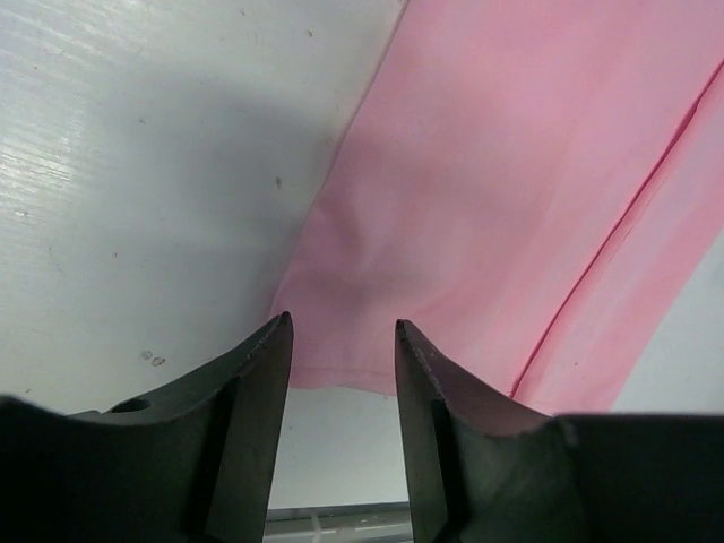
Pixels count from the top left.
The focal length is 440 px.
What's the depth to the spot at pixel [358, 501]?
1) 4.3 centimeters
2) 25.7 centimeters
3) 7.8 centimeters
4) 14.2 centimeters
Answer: 2)
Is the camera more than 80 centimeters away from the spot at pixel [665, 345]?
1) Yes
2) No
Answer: 2)
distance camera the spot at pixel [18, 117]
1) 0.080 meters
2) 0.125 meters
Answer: 2)
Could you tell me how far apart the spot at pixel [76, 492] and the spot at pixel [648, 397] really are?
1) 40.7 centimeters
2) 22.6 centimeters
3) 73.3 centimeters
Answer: 1)
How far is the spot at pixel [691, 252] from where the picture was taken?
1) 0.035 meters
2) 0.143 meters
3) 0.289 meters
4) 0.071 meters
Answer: 3)
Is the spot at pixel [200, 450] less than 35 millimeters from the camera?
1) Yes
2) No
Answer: 2)
